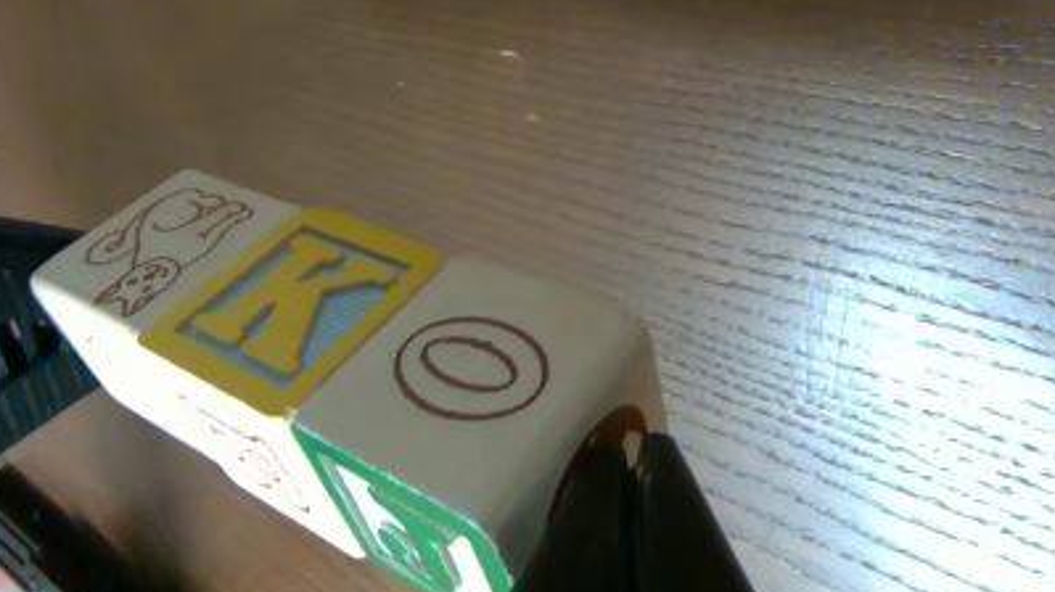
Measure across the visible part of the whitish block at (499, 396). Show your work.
Actual span ≈ 3.9 cm
Opposite edges: (366, 543), (591, 297)
Span in the image = √((591 − 366)² + (543 − 297)²) = 333 px
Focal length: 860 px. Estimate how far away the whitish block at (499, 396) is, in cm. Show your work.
Distance from the camera = focal length × actual span / span in the image = 860 × 3.9 / 333 = 10.1 cm
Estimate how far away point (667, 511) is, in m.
0.075
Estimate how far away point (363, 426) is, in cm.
9.4
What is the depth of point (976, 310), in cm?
16.8
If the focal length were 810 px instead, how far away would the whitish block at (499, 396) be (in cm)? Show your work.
Distance from the camera = focal length × actual span / span in the image = 810 × 3.9 / 333 = 9.5 cm
